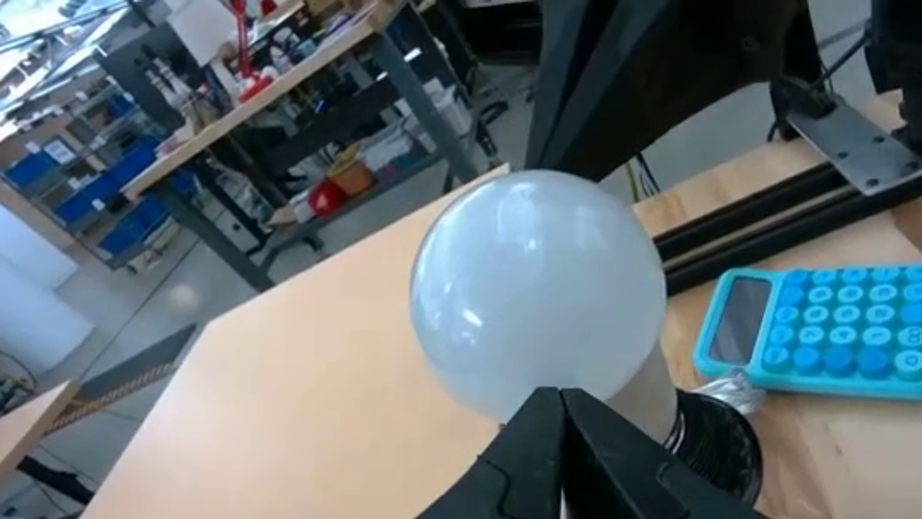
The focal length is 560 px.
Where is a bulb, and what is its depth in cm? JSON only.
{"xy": [536, 289], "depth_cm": 11.9}
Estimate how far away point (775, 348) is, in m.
0.389
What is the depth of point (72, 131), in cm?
484.5
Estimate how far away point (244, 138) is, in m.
2.917
